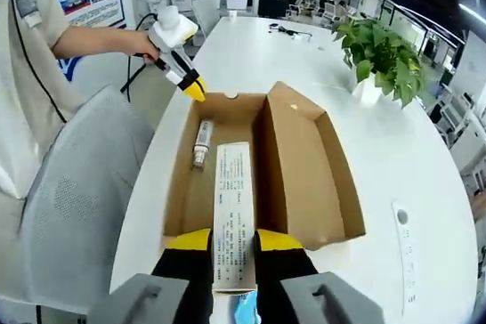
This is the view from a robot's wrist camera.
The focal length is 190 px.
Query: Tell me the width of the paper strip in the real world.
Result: Somewhere near 2.7 cm.
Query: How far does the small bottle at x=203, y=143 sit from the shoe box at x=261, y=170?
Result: They're about 12.5 cm apart.
